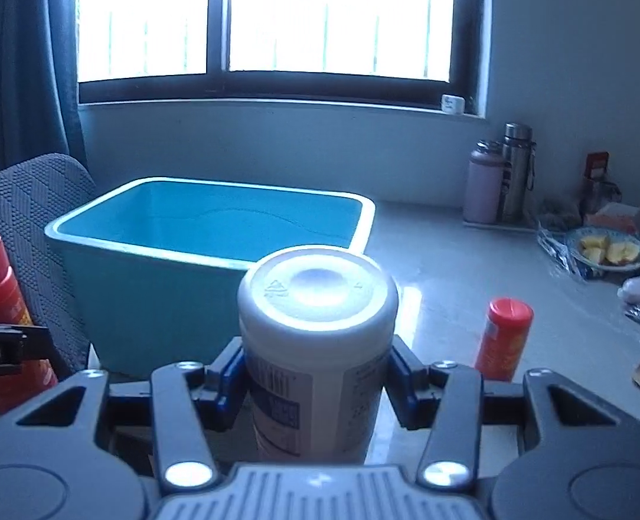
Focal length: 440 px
3D distance between the surface at <6, 370> and the surface at <534, 255> (cm) ... 87.3
front-most of the surface at <6, 370>, the surface at <626, 236> ... surface at <6, 370>
range the surface at <110, 113> to the surface at <626, 236> (cm) ... 136.1
distance from camera to the surface at <207, 19> (cm) ... 107.3
depth to the surface at <534, 255> (cm) ... 81.4
the surface at <110, 113> or the surface at <279, 291> farther away ... surface at <110, 113>
the surface at <207, 19> / the surface at <279, 291> distance (cm) ... 121.6
estimated depth of the surface at <314, 10> (cm) ... 109.8
